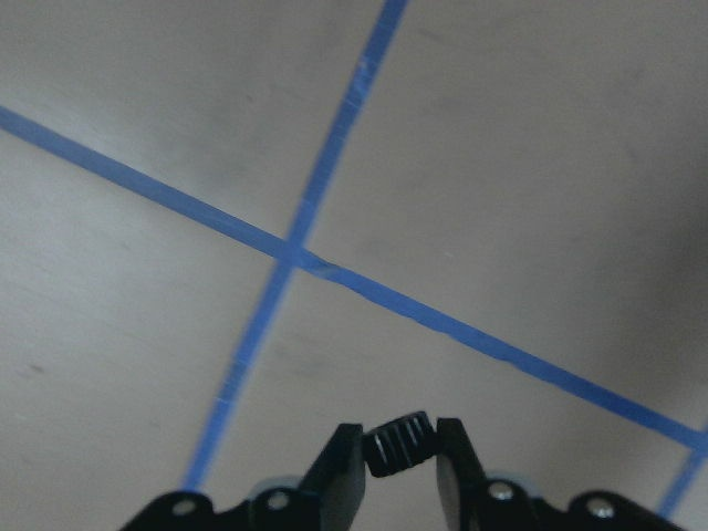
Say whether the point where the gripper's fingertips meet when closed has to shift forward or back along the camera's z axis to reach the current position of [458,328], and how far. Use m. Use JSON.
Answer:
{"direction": "forward", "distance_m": 0.104}

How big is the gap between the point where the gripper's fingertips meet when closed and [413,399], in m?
0.113

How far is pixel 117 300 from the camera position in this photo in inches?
10.34

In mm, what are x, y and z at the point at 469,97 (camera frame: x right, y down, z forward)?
(54, -80, 245)

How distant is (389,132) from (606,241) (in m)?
0.121

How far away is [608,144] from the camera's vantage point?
0.249m

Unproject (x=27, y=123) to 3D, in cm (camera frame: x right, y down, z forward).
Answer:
(-15.9, -6.9, 24.8)

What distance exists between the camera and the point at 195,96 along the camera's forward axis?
24.6cm

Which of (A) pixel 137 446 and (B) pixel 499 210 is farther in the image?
(A) pixel 137 446

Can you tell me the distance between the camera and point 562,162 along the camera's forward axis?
0.250m

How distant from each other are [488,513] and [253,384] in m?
0.189

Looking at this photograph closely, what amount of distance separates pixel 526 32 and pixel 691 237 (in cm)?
13.1

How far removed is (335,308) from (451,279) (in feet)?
0.199

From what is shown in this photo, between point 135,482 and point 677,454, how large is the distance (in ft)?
0.965

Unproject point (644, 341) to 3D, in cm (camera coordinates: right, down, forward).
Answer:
(14.9, 3.9, 26.5)

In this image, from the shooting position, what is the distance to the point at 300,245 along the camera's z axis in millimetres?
258

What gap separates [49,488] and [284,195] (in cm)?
20.8

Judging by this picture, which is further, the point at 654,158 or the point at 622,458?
the point at 622,458

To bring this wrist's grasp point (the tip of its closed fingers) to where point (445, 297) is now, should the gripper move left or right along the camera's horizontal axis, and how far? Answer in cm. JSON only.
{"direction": "right", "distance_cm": 3.3}

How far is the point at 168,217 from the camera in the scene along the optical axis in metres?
0.255

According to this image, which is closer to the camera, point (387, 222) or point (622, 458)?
point (387, 222)

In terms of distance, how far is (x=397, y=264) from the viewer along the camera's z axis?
0.259 metres

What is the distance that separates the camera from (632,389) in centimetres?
27.0

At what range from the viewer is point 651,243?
0.257m

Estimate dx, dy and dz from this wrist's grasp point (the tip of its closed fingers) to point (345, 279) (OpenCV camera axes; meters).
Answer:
(-0.017, -0.051, 0.100)
